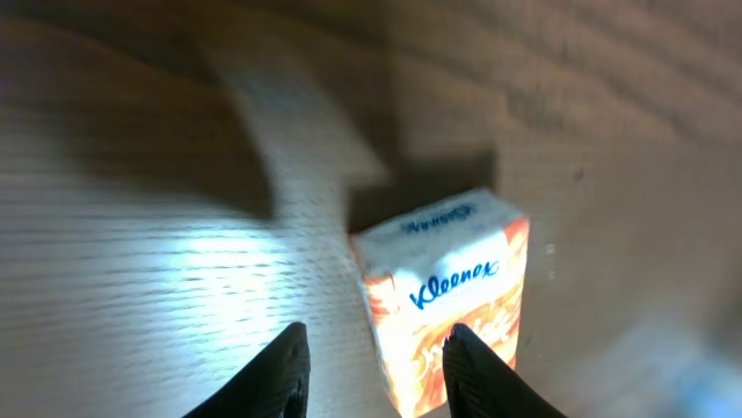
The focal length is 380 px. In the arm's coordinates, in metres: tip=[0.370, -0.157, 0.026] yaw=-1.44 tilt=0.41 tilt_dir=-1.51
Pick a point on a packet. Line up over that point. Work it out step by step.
Packet: at (442, 257)
Where the gripper would land: (328, 266)
Offset right in the picture ≈ 0.026 m
Offset up in the picture ≈ 0.014 m
Picture right, in the arm's axes = (cos(yaw), sin(yaw)) = (cos(-1.44), sin(-1.44)) = (0.130, -0.991)
Picture up, in the arm's axes = (-sin(yaw), cos(yaw)) = (0.991, 0.130)
Move = offset right × picture right + offset up × picture up = 0.026 × (0.130, -0.991) + 0.014 × (0.991, 0.130) = (0.017, -0.024) m
New position = tip + move = (0.370, -0.157) + (0.017, -0.024) = (0.387, -0.181) m
Length of the move = √(0.017² + (-0.024)²) = 0.029 m
Lined up before the move (within 0.02 m)? 0.029 ≥ 0.02, so no
